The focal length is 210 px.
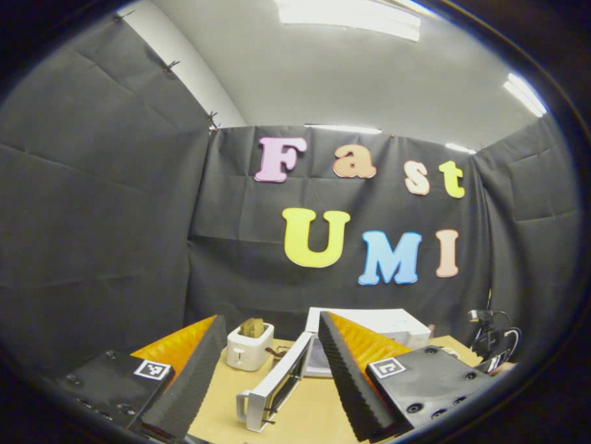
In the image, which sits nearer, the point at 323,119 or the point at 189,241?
the point at 189,241

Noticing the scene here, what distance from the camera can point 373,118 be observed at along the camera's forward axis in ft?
8.517

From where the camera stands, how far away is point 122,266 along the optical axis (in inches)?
22.52

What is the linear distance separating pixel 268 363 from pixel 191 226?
901mm

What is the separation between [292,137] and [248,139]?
0.288 meters

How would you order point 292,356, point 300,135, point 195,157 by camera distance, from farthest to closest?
point 300,135 > point 195,157 > point 292,356

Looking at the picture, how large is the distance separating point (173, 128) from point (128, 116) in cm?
31.0

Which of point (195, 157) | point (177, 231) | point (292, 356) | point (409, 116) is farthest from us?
point (409, 116)

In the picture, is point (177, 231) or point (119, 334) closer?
point (119, 334)

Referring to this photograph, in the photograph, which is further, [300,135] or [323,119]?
[323,119]

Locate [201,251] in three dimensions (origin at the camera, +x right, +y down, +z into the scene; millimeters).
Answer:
(-504, 180, 1022)

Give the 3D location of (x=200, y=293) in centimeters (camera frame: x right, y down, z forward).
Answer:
(-49.6, 43.7, 96.0)

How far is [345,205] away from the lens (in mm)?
1133

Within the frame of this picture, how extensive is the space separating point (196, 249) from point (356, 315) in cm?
88.1

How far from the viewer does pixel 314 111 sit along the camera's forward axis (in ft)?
8.896

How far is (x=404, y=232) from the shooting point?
108.6cm

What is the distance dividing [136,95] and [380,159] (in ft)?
4.647

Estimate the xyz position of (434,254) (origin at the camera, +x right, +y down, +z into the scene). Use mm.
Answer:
(859, 218, 1040)

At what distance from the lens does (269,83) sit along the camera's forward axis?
2171 millimetres

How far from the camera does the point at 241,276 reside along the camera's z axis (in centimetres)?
100.8

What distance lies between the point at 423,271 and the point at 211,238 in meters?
1.235

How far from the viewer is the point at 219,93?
216.9 centimetres

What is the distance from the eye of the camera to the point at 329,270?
1041 millimetres
